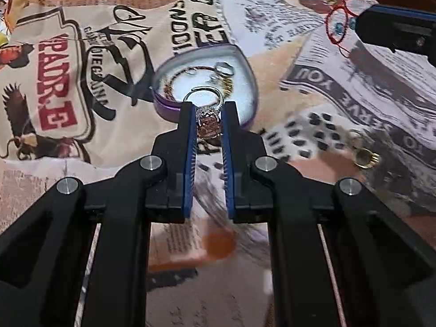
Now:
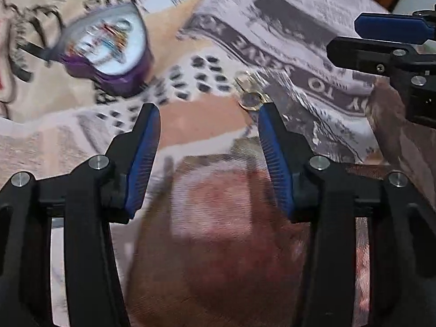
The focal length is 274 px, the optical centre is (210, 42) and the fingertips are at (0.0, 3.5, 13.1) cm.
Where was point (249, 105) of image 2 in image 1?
[361, 163]
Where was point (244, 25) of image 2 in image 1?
[346, 81]
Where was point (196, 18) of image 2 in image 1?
[301, 70]
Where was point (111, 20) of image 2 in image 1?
[211, 61]
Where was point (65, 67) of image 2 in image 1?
[156, 108]
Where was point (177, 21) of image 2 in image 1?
[277, 69]
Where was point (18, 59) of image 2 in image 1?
[96, 92]
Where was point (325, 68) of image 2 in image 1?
[411, 125]
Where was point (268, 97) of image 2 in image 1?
[376, 155]
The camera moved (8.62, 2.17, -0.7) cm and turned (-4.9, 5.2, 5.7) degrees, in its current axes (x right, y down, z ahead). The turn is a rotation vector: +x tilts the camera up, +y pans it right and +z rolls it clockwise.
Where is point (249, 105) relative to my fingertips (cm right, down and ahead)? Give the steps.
In image 1: (361, 163)
Lens distortion: too large to triangulate
Estimated depth: about 21.2 cm
Right of the camera: about 3.1 cm
Down from the camera: about 5.0 cm
From the fingertips = (right, down, depth) - fingertips = (3.1, 5.0, 21.2) - (0.0, 3.5, 13.1) = (3.1, 1.5, 8.1) cm
Is that point where the fingertips would close? no
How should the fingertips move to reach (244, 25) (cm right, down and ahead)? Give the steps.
In image 1: (346, 81)
Lens distortion: too large to triangulate
Estimated depth: about 28.1 cm
Right of the camera = (x - centre x) * depth / focal length = (244 - 210) * 28.1 / 274 = 3.5 cm
Down from the camera = (y - centre y) * depth / focal length = (25 - 42) * 28.1 / 274 = -1.7 cm
From the fingertips = (right, down, depth) - fingertips = (3.5, -1.7, 28.1) - (0.0, 3.5, 13.1) = (3.5, -5.2, 15.0) cm
Is that point where the fingertips would close? no
